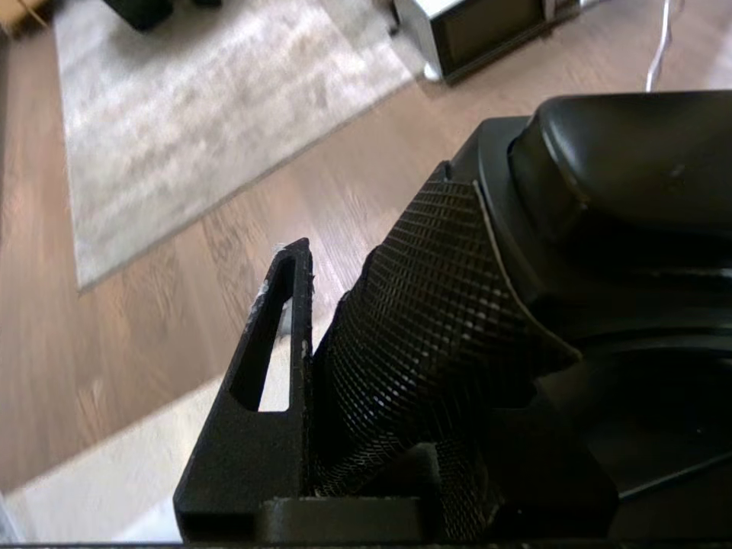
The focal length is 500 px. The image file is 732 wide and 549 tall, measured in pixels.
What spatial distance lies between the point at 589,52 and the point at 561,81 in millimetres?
137

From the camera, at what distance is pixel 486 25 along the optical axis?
1.656 metres

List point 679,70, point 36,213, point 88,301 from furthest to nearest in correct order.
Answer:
point 36,213
point 88,301
point 679,70

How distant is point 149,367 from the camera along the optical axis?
1603 millimetres

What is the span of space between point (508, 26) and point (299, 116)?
793 mm

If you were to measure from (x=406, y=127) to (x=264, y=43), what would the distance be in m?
0.939

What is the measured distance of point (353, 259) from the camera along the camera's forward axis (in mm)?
1524

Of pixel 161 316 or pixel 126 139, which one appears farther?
pixel 126 139

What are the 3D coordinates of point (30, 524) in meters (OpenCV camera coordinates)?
(-0.351, 0.263, 0.480)

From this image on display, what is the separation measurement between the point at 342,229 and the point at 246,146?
634 mm

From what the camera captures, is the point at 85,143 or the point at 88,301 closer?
the point at 88,301

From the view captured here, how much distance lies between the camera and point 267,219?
1.729m

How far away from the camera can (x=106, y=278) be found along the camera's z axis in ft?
6.119

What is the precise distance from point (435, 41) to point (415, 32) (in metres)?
0.191

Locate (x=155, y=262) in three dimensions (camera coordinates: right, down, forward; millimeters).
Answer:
(-804, -46, 1814)

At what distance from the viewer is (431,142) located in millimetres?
1655

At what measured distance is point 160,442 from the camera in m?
0.480

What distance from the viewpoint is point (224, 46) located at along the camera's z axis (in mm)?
2291

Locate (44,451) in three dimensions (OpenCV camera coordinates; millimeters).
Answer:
(-1111, 611, 1596)

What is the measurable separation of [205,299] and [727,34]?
69.68 inches

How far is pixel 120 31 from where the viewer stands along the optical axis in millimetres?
2699

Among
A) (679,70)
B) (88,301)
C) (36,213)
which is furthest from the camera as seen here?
(36,213)

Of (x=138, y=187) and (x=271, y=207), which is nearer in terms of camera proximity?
(x=271, y=207)
